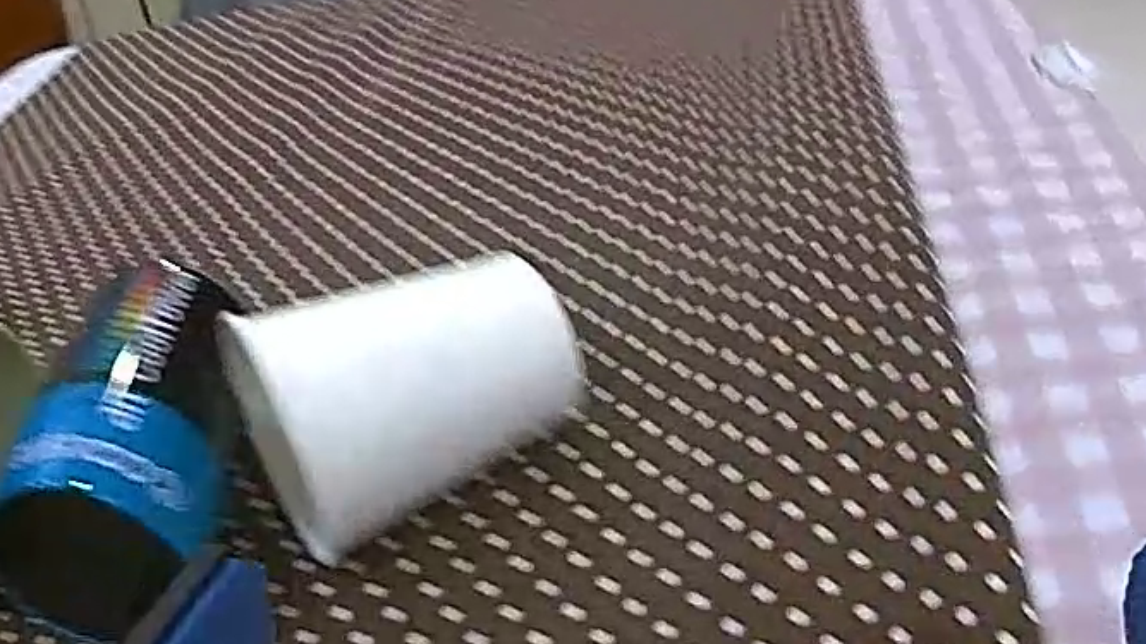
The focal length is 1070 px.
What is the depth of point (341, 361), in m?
0.254
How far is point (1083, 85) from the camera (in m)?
0.471
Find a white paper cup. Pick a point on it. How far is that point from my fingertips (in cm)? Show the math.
Where the fingertips would meet: at (709, 540), depth ≈ 12.9 cm
White paper cup: at (373, 400), depth ≈ 25.5 cm
Forward = object depth - fingertip depth = 25.5 - 12.9 = 12.6 cm
Right of the fingertips ≈ -8.3 cm
Down from the fingertips ≈ 0.2 cm
Straight-line distance = √(forward² + right² + down²) = √(12.6² + (-8.3)² + 0.2²) = 15.1 cm
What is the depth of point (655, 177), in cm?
43.7
